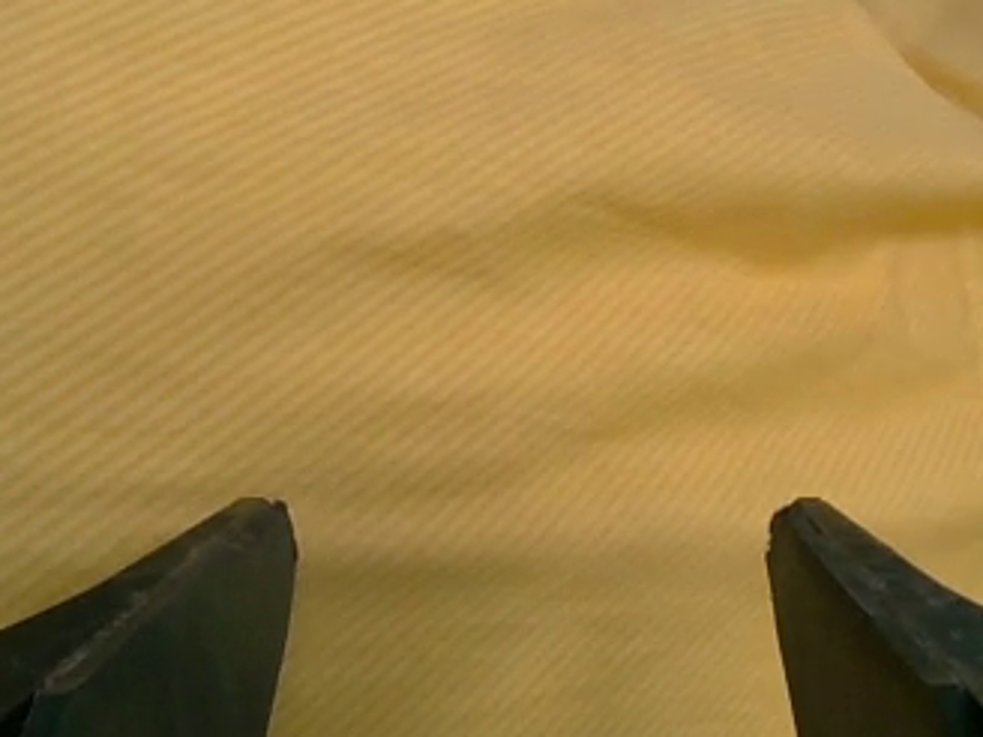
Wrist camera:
Query: Let me know the depth of the yellow fabric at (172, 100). (in centimetres) No need to be exact. Spell it out.
Result: Seventeen centimetres.
Query: Sideways distance, fingertips to the yellow fabric? (in centimetres) No need to be exact. Spell it out.
Result: Five centimetres to the left.
